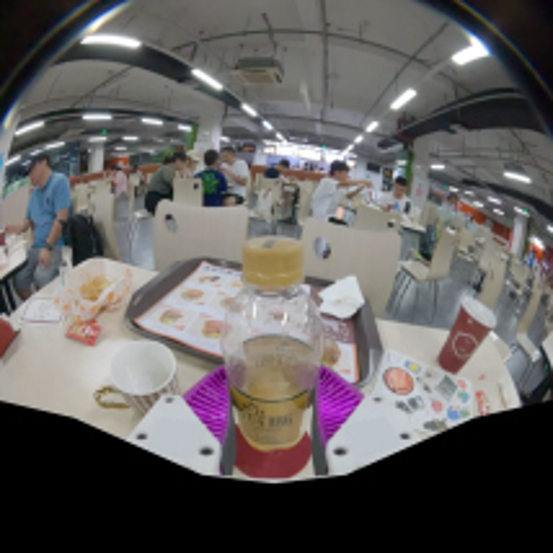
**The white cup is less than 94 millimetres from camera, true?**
Nope

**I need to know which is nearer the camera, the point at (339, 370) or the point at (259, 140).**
The point at (339, 370)

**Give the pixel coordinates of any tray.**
(192, 313)

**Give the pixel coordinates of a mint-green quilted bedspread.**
There isn't a mint-green quilted bedspread in this view.

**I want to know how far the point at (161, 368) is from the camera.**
Approximately 220 millimetres

